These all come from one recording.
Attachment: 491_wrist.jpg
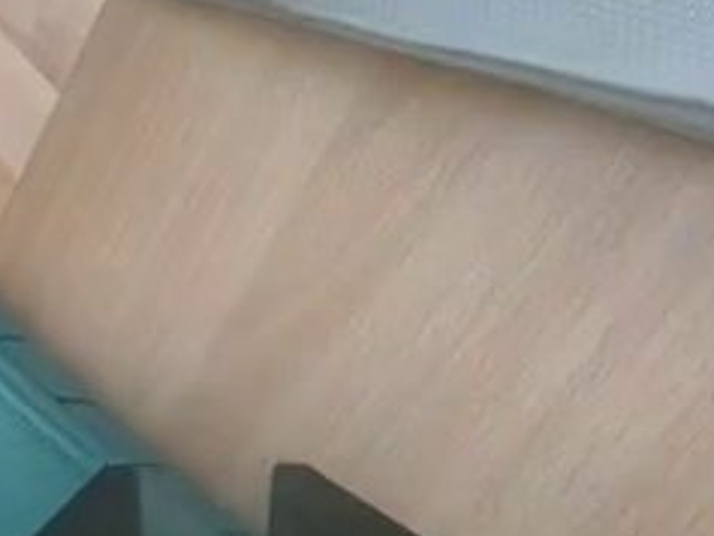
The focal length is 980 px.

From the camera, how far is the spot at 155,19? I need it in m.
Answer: 0.224 m
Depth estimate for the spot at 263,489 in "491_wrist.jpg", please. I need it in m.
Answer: 0.196 m
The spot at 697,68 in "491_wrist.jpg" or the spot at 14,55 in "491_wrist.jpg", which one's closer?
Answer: the spot at 697,68 in "491_wrist.jpg"
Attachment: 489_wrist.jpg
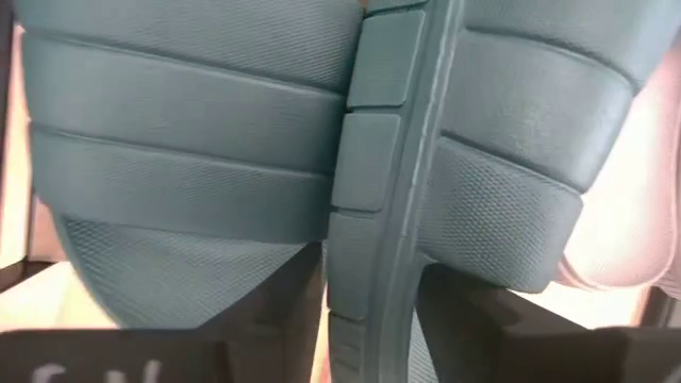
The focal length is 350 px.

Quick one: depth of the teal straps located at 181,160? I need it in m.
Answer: 0.105 m
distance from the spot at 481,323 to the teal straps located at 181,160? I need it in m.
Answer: 0.093 m
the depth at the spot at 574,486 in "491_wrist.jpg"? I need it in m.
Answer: 0.170 m
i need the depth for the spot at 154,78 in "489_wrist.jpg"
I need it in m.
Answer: 0.096 m
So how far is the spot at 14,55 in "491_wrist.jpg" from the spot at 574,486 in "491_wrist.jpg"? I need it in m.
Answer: 0.377 m
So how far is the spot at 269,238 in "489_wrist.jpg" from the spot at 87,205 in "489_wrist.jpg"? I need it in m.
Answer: 0.057 m
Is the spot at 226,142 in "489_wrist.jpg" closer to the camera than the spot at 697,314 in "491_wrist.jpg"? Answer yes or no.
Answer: yes
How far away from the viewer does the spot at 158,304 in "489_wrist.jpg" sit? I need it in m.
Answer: 0.115 m
